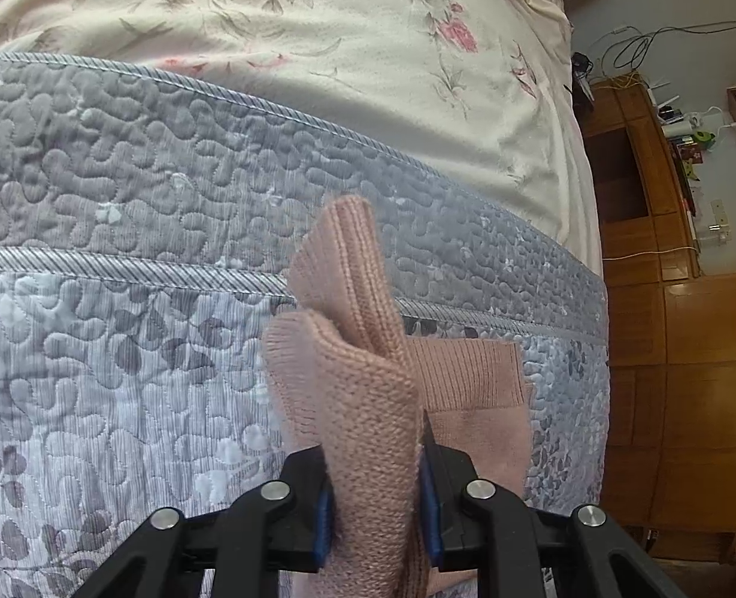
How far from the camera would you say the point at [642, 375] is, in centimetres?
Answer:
128.9 cm
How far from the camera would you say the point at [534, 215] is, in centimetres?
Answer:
57.0 cm
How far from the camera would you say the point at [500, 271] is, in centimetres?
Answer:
47.4 cm
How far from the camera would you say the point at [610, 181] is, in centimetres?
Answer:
163.1 cm
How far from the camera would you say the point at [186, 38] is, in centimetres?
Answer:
24.3 cm
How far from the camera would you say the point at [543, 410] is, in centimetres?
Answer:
50.1 cm
